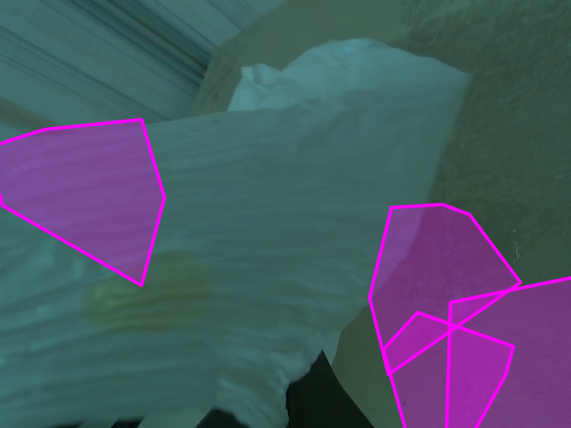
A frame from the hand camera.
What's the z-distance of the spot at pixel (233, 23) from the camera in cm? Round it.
61
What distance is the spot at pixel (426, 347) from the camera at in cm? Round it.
21
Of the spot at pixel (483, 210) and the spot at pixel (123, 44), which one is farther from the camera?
spot at pixel (123, 44)
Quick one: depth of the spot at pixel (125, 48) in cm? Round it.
65
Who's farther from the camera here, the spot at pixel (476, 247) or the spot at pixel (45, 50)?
spot at pixel (45, 50)
